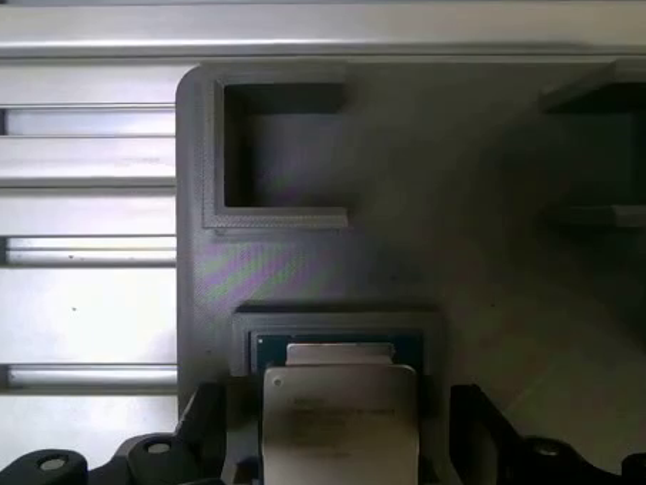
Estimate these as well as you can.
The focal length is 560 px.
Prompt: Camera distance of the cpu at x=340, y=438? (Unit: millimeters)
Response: 152 millimeters

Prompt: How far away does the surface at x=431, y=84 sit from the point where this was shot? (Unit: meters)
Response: 0.16 meters

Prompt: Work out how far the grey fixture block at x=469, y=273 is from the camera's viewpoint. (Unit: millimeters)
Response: 166 millimeters

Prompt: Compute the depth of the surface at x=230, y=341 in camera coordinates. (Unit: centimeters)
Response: 16 centimeters

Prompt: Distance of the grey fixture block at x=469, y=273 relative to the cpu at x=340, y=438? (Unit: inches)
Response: 2 inches

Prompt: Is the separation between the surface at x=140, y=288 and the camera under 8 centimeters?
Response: nope

